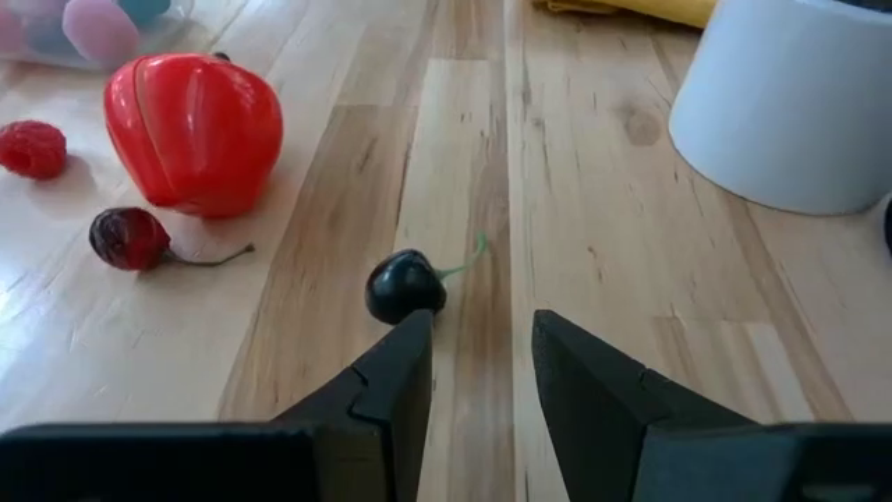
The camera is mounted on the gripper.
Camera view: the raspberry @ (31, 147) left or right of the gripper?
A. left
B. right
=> A.
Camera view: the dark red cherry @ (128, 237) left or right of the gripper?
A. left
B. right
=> A.
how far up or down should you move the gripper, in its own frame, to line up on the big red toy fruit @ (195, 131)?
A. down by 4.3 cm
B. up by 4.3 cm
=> B.
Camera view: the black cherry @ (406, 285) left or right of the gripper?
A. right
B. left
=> B.
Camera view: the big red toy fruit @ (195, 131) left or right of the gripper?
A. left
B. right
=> A.
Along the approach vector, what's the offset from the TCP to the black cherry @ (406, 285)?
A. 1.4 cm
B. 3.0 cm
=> B.
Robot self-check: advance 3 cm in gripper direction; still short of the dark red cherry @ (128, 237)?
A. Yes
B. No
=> A.
